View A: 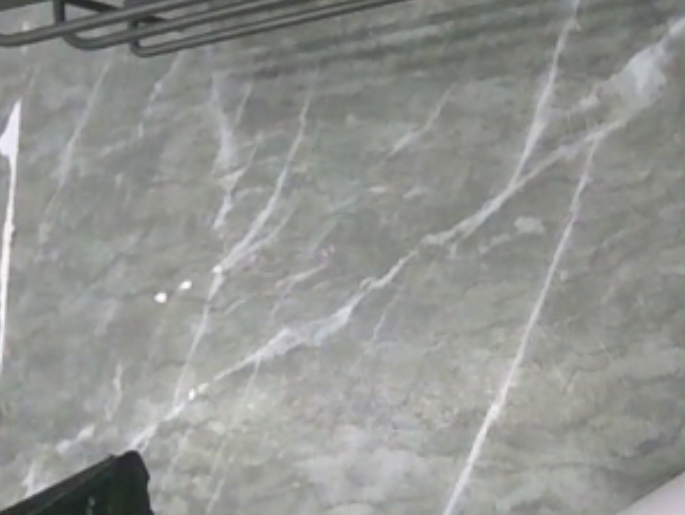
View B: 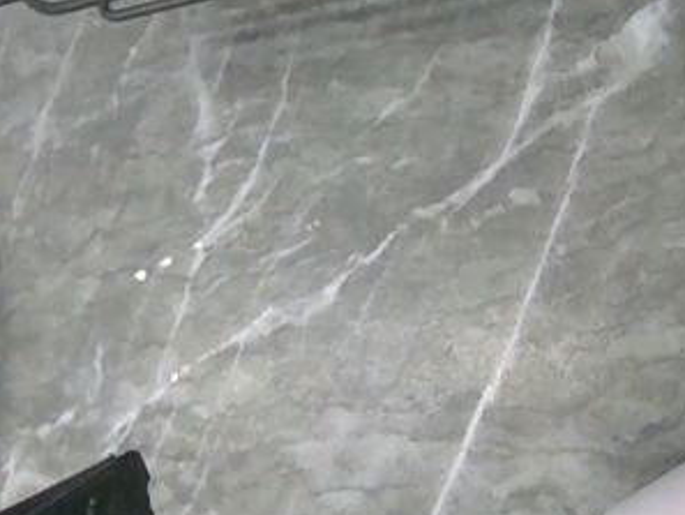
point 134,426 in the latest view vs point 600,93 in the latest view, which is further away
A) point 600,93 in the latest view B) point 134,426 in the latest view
B
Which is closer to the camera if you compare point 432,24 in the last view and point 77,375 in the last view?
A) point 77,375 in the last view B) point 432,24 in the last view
B
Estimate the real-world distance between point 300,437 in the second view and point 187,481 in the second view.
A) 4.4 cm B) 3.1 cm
A
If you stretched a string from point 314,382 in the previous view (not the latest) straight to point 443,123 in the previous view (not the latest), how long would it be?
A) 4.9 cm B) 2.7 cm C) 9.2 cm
C
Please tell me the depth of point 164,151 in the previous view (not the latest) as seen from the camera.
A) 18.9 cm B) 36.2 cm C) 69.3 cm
B
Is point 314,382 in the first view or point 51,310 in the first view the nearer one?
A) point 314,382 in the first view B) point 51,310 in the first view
A
